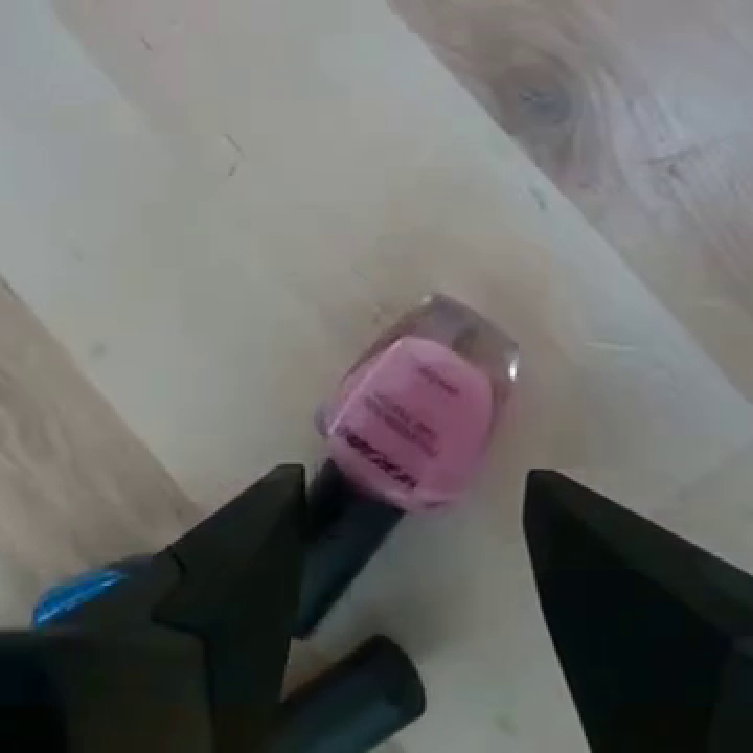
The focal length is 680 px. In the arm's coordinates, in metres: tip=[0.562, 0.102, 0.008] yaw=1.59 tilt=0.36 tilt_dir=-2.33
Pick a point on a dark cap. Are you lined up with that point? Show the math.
Dark cap: pixel (341, 536)
Where the gripper would land: (419, 494)
Gap right in the image ≈ -0.014 m
Gap up in the image ≈ -0.010 m
Image right, in the arm's axes = (cos(yaw), sin(yaw)) = (cos(1.59), sin(1.59)) = (-0.019, 1.000)
Image up, in the arm's axes = (-sin(yaw), cos(yaw)) = (-1.000, -0.019)
Move = gap right × image right + gap up × image up = -0.014 × (-0.019, 1.000) + (-0.010) × (-1.000, -0.019) = (0.010, -0.014) m
New position = tip + move = (0.562, 0.102) + (0.010, -0.014) = (0.572, 0.088) m
Length of the move = √(0.010² + (-0.014)²) = 0.017 m
Lined up (within 0.02 m)? 0.017 < 0.02, so yes
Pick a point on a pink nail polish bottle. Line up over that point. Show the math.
Pink nail polish bottle: pixel (413, 415)
Where the gripper would land: (419, 494)
Gap right in the image ≈ -0.001 m
Gap up in the image ≈ 0.013 m
Image right, in the arm's axes = (cos(yaw), sin(yaw)) = (cos(1.59), sin(1.59)) = (-0.019, 1.000)
Image up, in the arm's axes = (-sin(yaw), cos(yaw)) = (-1.000, -0.019)
Move = gap right × image right + gap up × image up = -0.001 × (-0.019, 1.000) + 0.013 × (-1.000, -0.019) = (-0.013, -0.001) m
New position = tip + move = (0.562, 0.102) + (-0.013, -0.001) = (0.549, 0.101) m
Length of the move = √((-0.013)² + (-0.001)²) = 0.013 m
Lined up already (within 0.02 m)? 0.013 < 0.02, so yes
